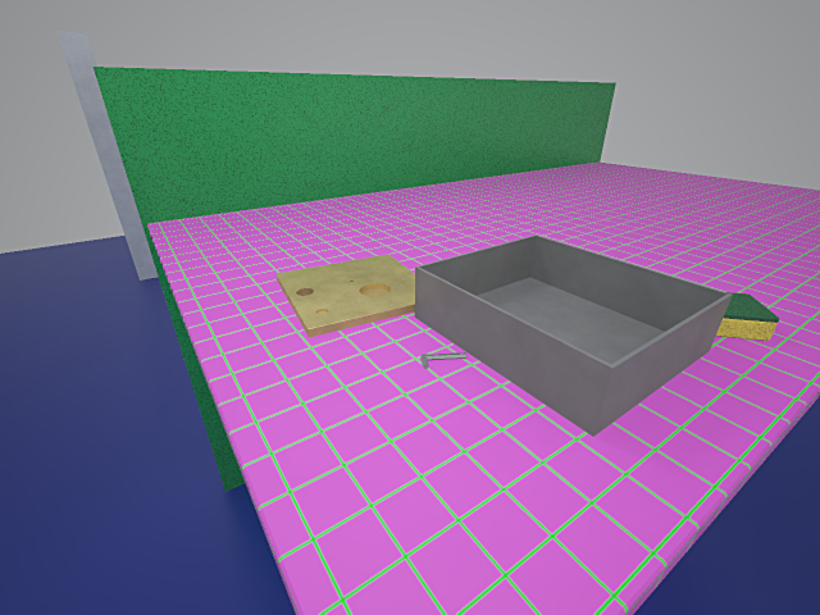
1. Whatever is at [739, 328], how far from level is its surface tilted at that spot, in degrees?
89
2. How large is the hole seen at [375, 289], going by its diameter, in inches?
2
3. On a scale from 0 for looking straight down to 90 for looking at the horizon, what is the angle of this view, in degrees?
63
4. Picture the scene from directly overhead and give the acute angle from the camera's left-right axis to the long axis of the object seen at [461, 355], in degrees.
5
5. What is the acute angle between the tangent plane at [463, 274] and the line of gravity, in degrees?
0
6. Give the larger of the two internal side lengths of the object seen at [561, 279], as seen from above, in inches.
10
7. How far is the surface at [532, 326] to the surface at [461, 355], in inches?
4
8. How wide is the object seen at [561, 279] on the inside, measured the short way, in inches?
9
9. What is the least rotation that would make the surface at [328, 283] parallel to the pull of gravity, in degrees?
90
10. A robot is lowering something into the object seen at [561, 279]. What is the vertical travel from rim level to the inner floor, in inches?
3
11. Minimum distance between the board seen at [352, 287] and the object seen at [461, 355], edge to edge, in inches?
4
